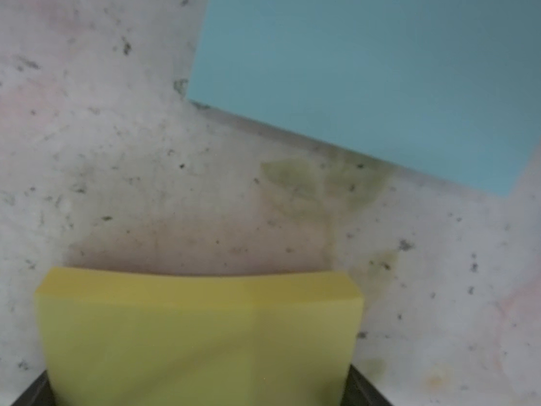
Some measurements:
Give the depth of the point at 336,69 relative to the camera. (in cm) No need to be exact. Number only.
7
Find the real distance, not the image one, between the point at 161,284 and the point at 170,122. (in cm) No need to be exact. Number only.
4
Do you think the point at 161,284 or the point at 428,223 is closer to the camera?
point at 161,284
